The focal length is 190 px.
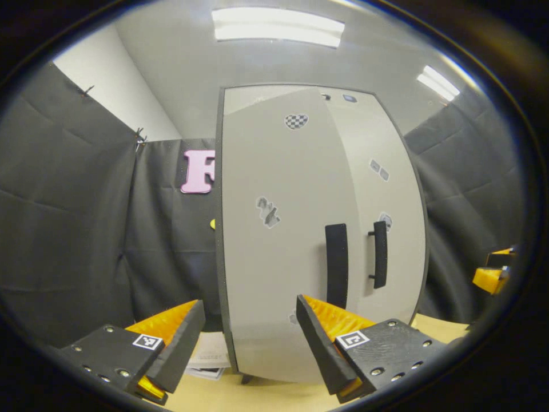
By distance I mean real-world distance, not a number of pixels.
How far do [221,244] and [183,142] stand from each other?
1159 millimetres

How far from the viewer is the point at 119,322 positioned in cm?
55.4

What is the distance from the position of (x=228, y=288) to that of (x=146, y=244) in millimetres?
828

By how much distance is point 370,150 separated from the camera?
41.4cm

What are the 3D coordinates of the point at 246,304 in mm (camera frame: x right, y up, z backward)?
(-53, -242, -342)

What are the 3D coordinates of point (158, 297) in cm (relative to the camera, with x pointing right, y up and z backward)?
(-67.5, -64.2, -80.8)

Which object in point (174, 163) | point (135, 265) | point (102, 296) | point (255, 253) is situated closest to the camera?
point (255, 253)

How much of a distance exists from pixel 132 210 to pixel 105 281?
21.30 inches

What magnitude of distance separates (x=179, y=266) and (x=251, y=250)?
2.583ft

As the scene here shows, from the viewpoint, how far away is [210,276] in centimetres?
94.5

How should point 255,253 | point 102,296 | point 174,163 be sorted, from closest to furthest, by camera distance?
1. point 255,253
2. point 102,296
3. point 174,163

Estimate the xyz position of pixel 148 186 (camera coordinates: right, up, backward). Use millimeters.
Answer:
(-813, 152, -981)

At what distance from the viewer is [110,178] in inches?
29.48

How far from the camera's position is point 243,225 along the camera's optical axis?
38.4 centimetres

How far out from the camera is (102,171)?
684 millimetres

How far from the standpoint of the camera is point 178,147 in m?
1.144

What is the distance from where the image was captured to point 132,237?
0.845 m

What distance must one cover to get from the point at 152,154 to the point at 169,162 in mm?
170

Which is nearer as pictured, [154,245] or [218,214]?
[218,214]

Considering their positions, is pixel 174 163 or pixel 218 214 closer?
pixel 218 214

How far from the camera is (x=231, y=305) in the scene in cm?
34.9

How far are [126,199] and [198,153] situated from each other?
63.1 cm

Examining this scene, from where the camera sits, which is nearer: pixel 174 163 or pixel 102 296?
pixel 102 296
